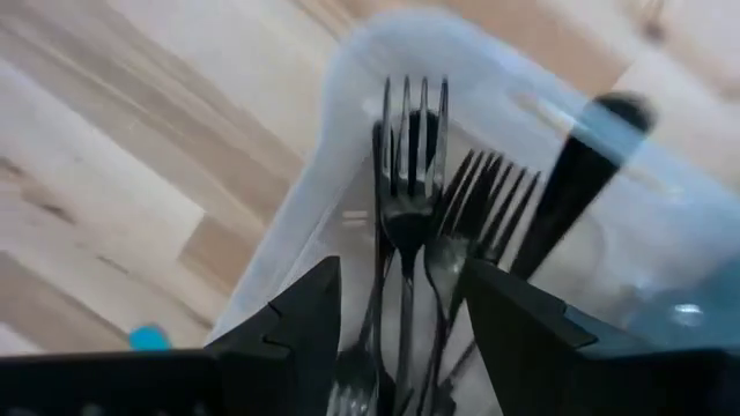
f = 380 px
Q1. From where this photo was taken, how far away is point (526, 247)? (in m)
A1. Roughly 0.166 metres from the viewpoint.

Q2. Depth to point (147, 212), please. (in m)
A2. The depth is 0.191 metres.

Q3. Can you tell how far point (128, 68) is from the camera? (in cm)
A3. Maybe 17.8 centimetres.

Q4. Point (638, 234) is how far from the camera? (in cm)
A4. Depth: 16.5 centimetres.

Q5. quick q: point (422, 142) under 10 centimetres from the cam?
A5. No.

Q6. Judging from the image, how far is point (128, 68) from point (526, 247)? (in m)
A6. The distance is about 0.205 metres.

